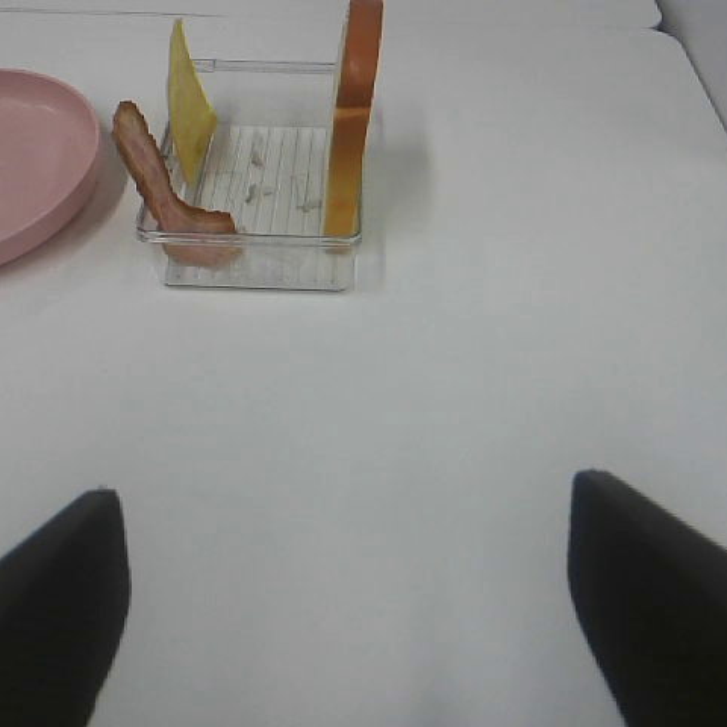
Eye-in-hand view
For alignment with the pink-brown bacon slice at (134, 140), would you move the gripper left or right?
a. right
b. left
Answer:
b
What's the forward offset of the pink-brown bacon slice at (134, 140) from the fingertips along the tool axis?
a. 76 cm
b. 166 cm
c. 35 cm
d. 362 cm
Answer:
c
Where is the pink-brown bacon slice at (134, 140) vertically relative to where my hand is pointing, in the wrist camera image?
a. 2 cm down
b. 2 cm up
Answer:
b
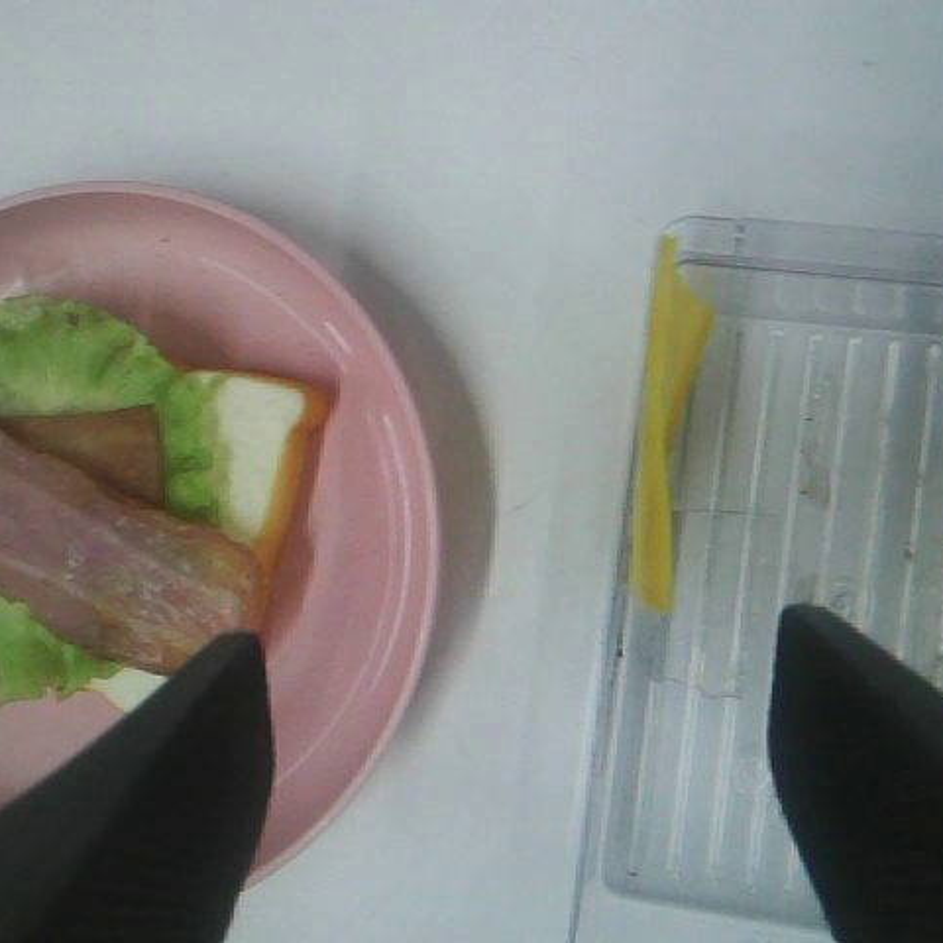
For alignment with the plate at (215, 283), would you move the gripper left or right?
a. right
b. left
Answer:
b
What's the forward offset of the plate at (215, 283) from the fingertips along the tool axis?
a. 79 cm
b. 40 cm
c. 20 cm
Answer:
c
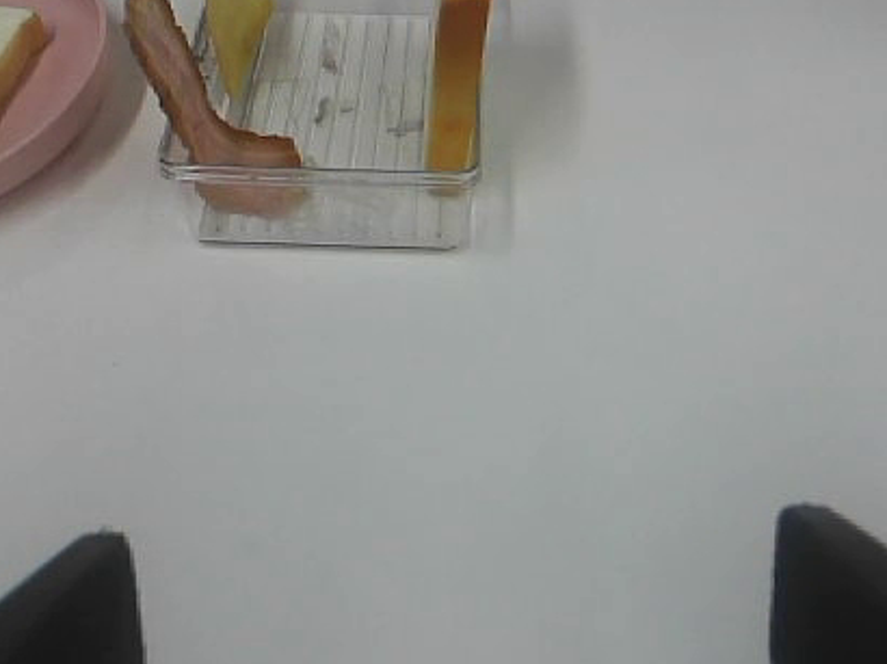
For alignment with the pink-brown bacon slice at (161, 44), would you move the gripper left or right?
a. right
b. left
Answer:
b
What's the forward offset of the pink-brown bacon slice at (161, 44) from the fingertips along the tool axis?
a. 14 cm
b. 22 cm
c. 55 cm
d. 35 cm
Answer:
d
